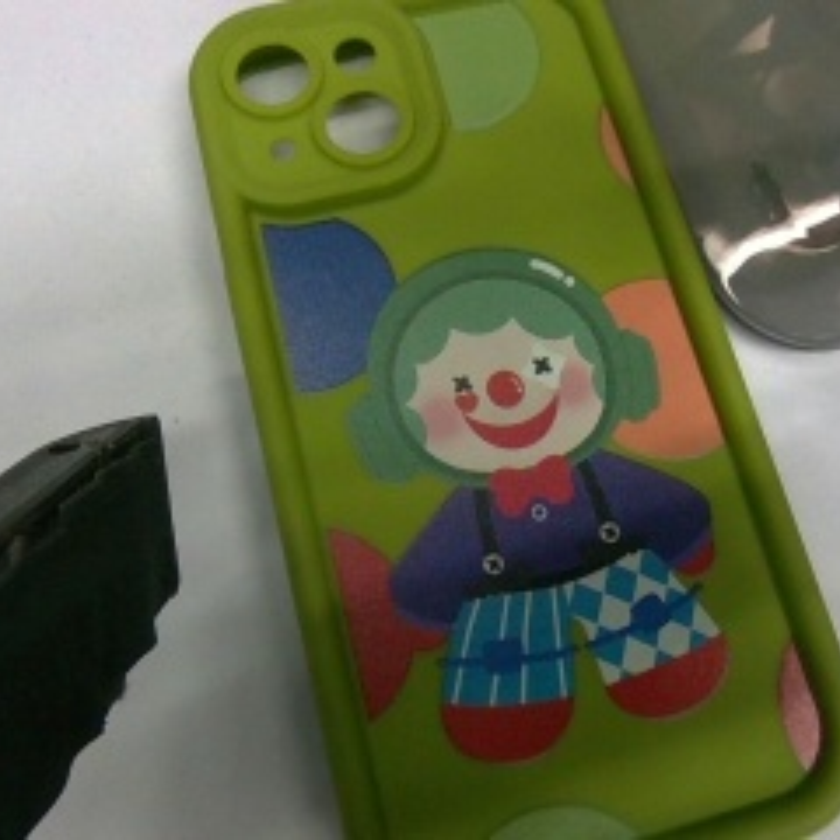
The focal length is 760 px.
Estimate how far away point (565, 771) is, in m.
0.11
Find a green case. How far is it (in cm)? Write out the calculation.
Location: (575, 656)
Edge pixels: (271, 476), (737, 375)
Size in the image = sqrt((737 - 271)**2 + (476 - 375)**2) = 477 px
Real size ~ 7.4 cm
Distance = focal length * real size / size in the image = 760 * 7.4 / 477 = 11.8 cm
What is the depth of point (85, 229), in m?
0.14
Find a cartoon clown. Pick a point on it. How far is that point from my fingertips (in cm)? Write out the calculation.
Where the fingertips would meet: at (540, 471), depth ~ 11.4 cm
Cartoon clown: at (551, 558), depth ~ 11.4 cm
Forward = object depth - fingertip depth = 11.4 - 11.4 = 0.0 cm
Right of the fingertips ~ 0.2 cm
Down from the fingertips ~ 1.3 cm
Total distance = sqrt(forward**2 + right**2 + down**2) = sqrt(0.0**2 + 0.2**2 + 1.3**2) = 1.3 cm
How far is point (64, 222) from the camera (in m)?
0.14
